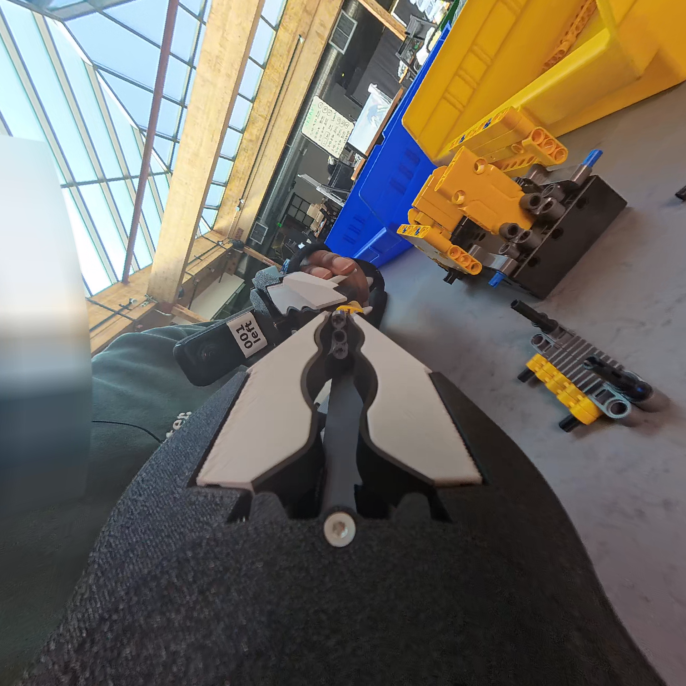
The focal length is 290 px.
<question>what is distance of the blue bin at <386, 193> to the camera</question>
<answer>358 mm.</answer>
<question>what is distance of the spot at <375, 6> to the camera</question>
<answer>4588 mm.</answer>
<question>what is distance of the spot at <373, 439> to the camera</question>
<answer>73 mm.</answer>
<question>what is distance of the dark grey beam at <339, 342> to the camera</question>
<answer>138 mm.</answer>
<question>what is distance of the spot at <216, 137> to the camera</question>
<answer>4290 mm.</answer>
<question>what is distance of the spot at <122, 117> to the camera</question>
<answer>4885 mm.</answer>
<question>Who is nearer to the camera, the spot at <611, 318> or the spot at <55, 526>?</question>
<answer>The spot at <611, 318>.</answer>
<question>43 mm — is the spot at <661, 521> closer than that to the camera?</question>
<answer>No.</answer>
